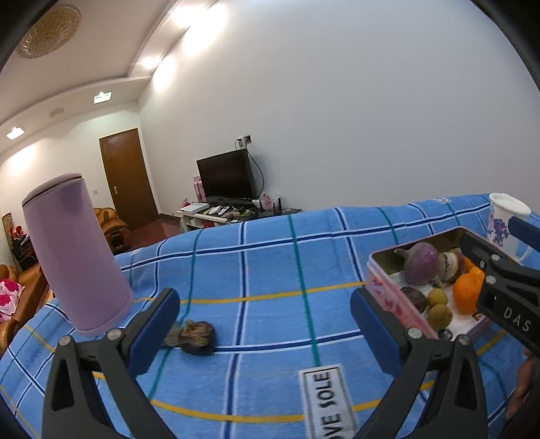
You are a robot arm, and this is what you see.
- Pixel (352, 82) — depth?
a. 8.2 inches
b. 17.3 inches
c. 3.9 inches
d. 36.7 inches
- d. 36.7 inches
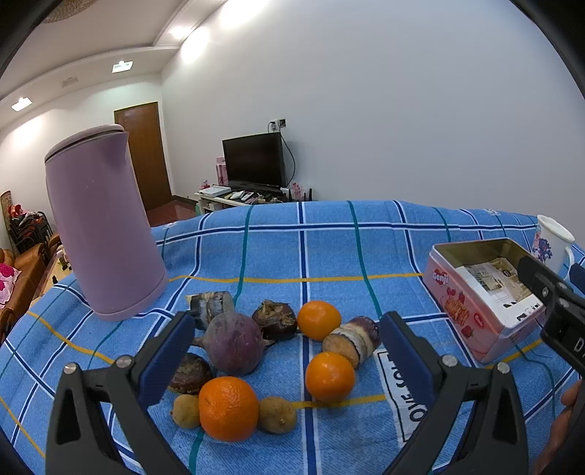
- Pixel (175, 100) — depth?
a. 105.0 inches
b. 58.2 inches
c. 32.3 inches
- a. 105.0 inches
